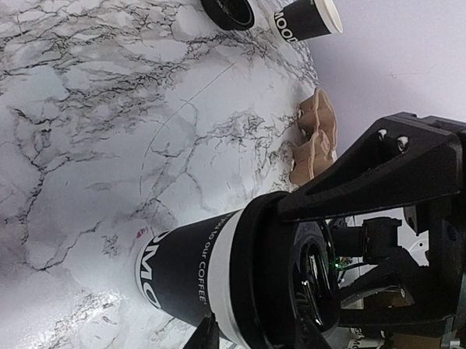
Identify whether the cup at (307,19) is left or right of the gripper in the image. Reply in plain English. To center on the cup at (307,19), the arm must translate right.
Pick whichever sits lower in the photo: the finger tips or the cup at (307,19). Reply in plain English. In the photo, the finger tips appear lower than the cup at (307,19).
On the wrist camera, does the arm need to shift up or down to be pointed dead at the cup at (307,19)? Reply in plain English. As shown by the wrist cam, the gripper reaches the cup at (307,19) in aim by moving up.
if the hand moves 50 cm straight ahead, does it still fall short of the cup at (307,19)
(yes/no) No.
